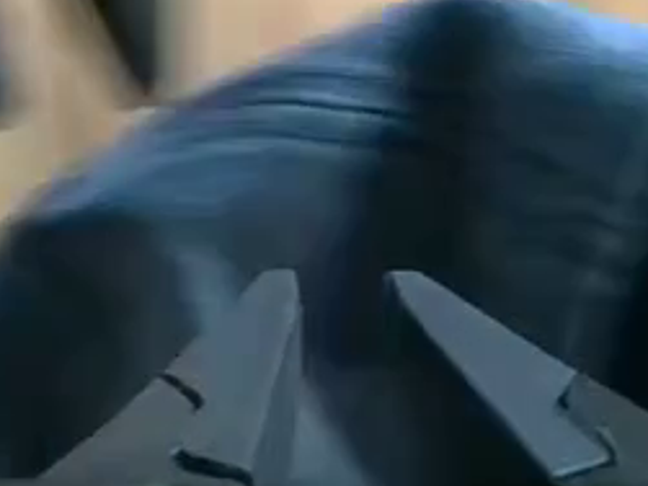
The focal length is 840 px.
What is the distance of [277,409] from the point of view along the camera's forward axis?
0.079 meters

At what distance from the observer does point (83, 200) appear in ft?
0.568

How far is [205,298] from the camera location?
17.4cm

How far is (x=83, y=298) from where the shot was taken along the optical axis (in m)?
0.173

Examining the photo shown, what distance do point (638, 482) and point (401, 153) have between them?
121 millimetres

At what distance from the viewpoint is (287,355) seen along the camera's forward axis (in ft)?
0.292

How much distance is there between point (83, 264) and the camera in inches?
6.80

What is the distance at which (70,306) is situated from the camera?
0.566ft

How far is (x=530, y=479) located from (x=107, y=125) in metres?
0.143

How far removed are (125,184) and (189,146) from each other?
0.052ft

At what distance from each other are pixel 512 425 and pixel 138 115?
0.137 meters

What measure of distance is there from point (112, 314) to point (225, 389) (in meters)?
0.107

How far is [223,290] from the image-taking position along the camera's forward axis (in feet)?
0.573

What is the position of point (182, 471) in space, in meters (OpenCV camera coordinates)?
(-0.010, 0.016, 0.060)

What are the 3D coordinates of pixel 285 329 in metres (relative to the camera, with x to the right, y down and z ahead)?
(-0.004, 0.009, 0.087)

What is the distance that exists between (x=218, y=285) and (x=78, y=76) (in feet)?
0.196

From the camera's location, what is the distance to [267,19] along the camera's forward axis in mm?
193

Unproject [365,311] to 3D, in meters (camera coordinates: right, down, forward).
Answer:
(0.008, 0.014, 0.175)
